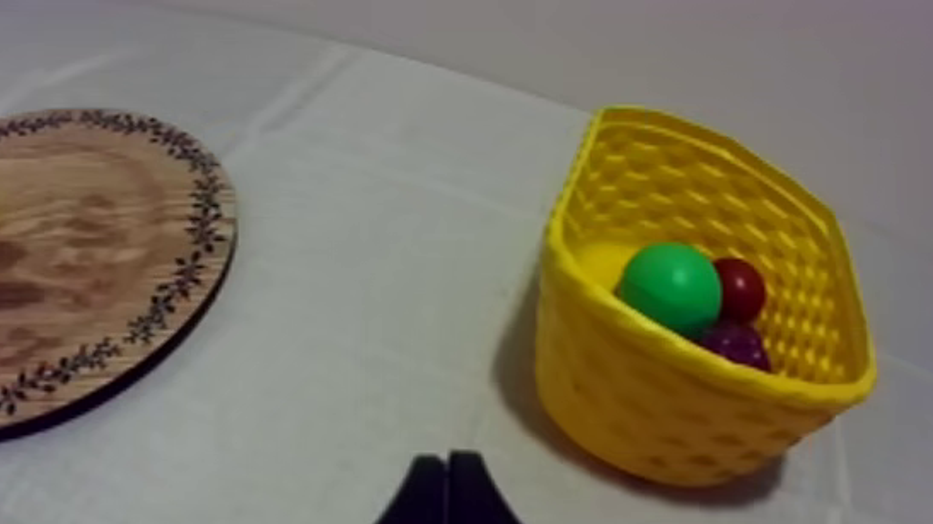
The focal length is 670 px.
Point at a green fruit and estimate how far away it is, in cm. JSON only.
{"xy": [671, 282], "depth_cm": 37.1}
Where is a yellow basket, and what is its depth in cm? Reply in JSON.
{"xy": [683, 415], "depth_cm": 27.5}
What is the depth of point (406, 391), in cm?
33.7
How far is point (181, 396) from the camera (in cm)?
30.2
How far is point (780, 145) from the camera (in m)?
0.586
